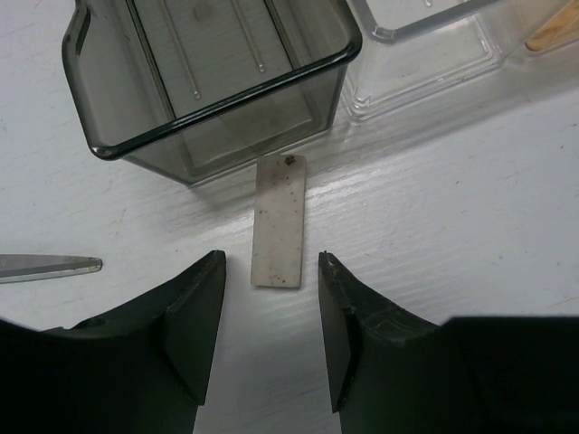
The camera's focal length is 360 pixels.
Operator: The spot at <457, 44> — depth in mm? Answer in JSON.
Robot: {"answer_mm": 157}
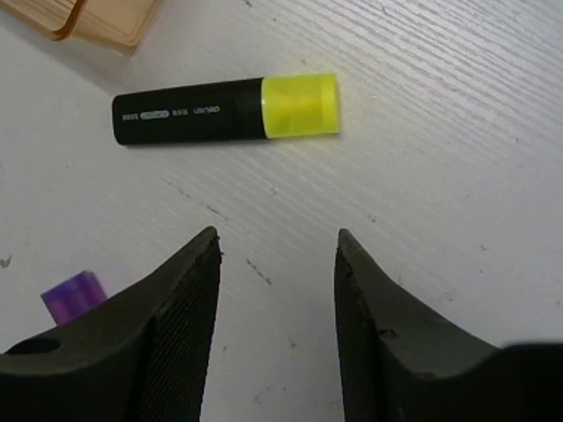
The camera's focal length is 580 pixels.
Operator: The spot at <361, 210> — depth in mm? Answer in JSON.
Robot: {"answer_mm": 263}
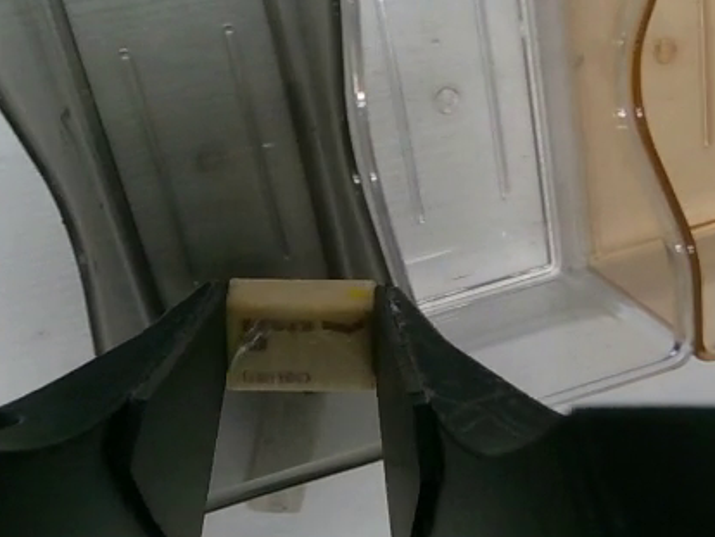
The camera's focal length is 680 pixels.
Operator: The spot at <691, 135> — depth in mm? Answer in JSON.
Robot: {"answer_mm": 253}
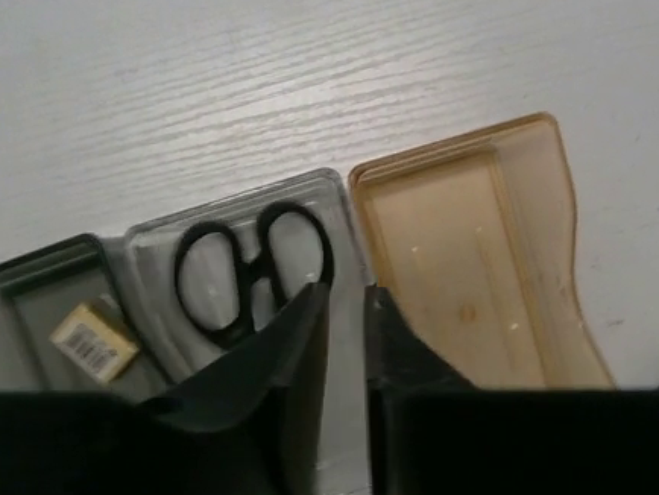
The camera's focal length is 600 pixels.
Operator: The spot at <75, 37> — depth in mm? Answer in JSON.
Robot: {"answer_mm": 271}
